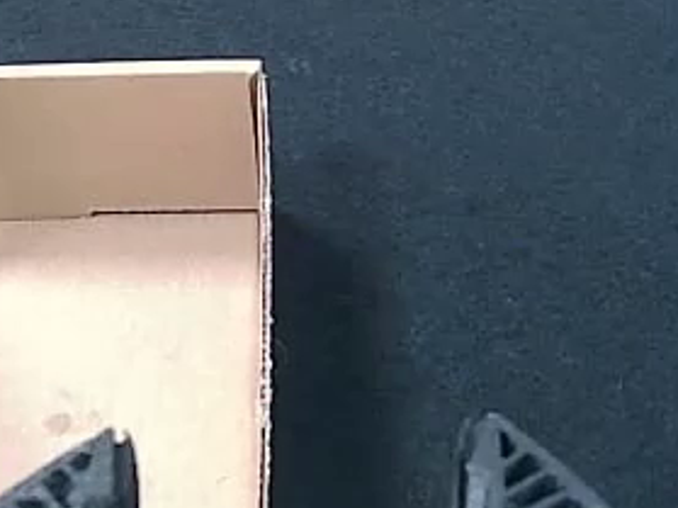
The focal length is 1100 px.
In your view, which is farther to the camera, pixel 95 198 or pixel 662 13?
pixel 662 13

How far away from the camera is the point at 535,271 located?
28.1cm

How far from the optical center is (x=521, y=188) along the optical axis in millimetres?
299

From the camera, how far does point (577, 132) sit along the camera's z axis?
1.023ft

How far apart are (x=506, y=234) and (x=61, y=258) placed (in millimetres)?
115

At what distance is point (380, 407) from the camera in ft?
0.840

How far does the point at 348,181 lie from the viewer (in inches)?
11.85

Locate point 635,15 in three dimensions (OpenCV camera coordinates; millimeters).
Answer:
(88, -71, 342)

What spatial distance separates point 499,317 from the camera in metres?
0.272

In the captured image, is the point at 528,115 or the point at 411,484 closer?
the point at 411,484

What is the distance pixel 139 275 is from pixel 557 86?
0.133m

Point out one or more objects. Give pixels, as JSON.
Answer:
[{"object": "cardboard box", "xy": [261, 319]}]

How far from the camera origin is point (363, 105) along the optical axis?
12.55 inches

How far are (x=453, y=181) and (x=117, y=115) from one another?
0.306 feet

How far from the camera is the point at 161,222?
0.945 feet

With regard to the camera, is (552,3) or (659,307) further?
(552,3)

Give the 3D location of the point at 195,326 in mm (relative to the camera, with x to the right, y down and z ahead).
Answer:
(-35, 18, 267)

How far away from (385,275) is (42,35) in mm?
141
